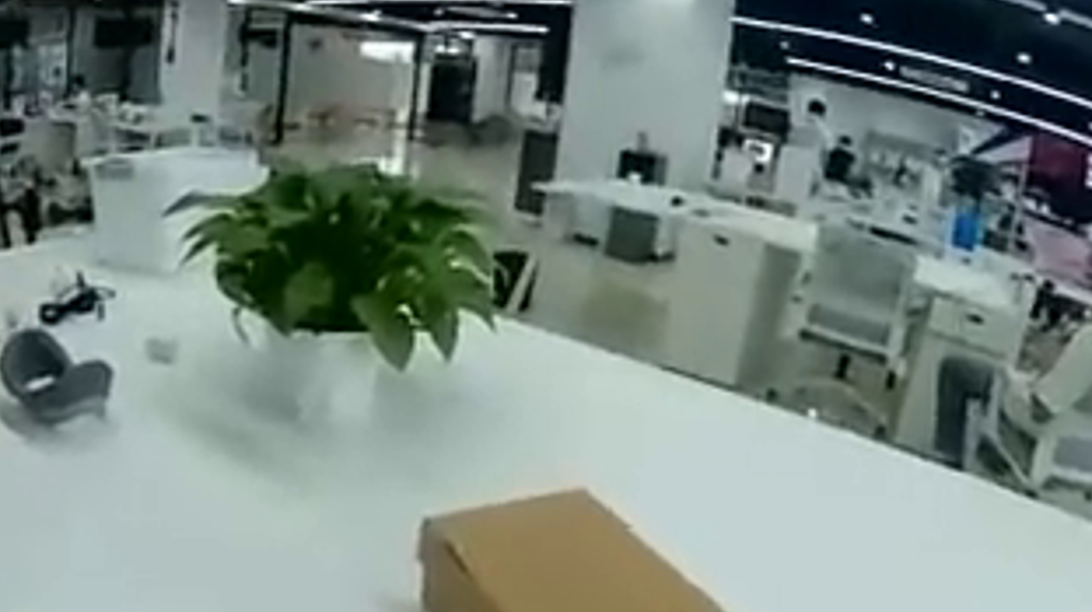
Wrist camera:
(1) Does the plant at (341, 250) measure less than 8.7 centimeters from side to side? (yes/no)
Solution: no
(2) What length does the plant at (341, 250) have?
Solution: Estimated 36.3 centimeters.
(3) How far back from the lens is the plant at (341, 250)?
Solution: The depth is 79.2 centimeters.
